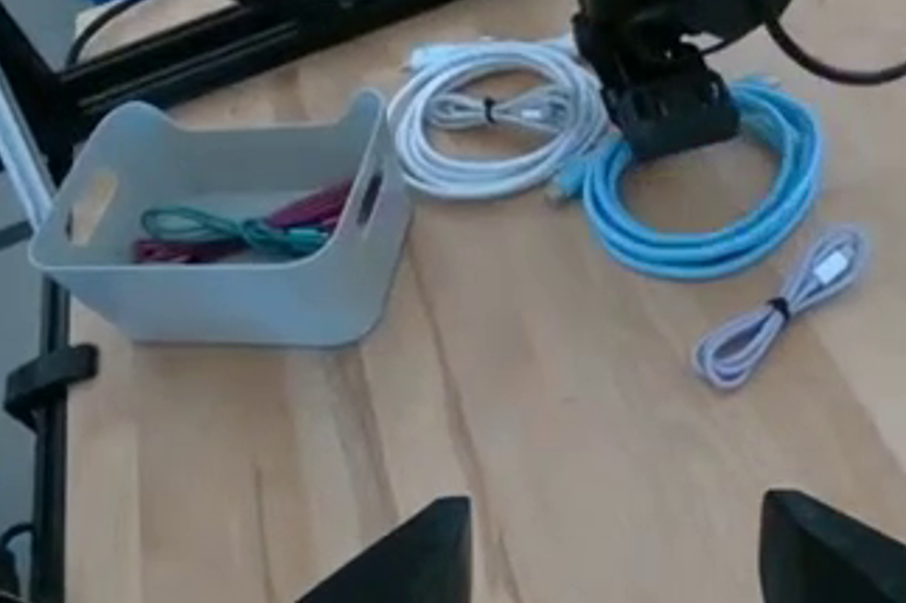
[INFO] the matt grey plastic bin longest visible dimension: 0.219 m
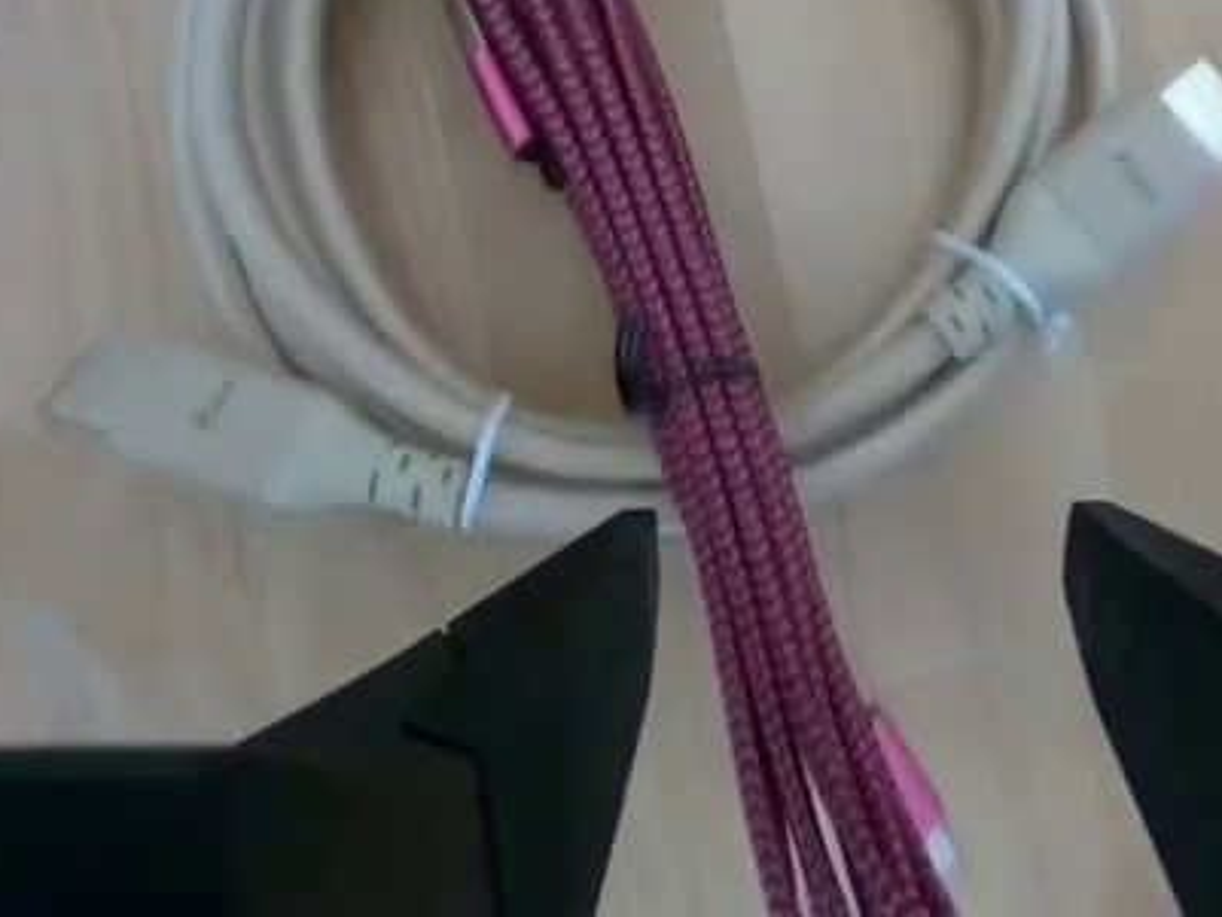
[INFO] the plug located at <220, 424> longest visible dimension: 0.056 m
